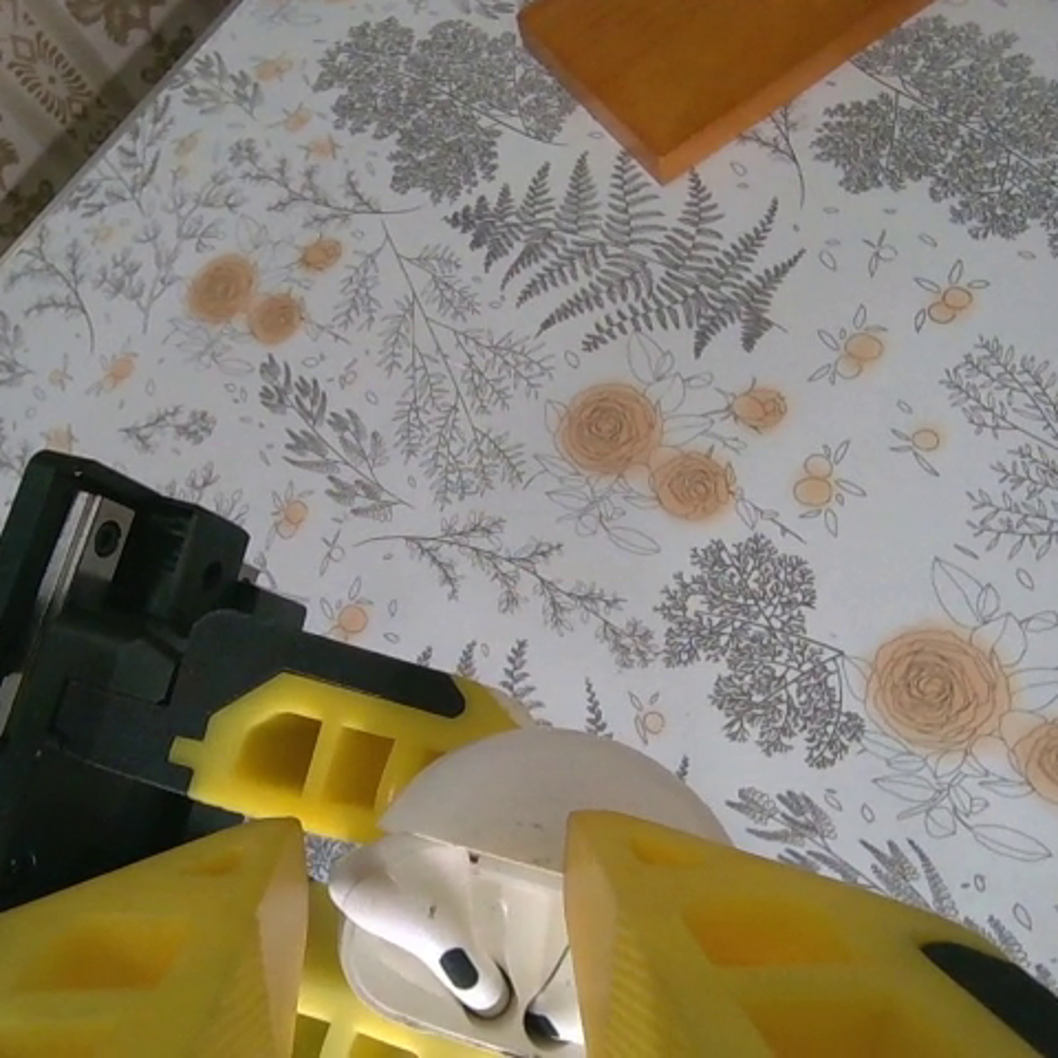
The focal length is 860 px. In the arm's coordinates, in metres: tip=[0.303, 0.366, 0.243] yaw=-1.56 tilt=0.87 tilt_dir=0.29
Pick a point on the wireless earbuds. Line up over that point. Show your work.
Wireless earbuds: pixel (419, 931)
Where the gripper would land: (463, 858)
Error right in the picture ≈ -0.006 m
Error up in the picture ≈ -0.009 m
Picture right, in the arm's axes = (cos(yaw), sin(yaw)) = (cos(-1.56), sin(-1.56)) = (0.011, -1.000)
Picture up, in the arm's axes = (-sin(yaw), cos(yaw)) = (1.000, 0.011)
Move = error right * picture right + error up * picture up = -0.006 * (0.011, -1.000) + (-0.009) * (1.000, 0.011) = (-0.009, 0.006) m
New position = tip + move = (0.303, 0.366) + (-0.009, 0.006) = (0.294, 0.372) m
Distance to move = sqrt((-0.009)^2 + 0.006^2) = 0.011 m
Lined up before moving (within 0.02 m)? 0.011 < 0.02, so yes
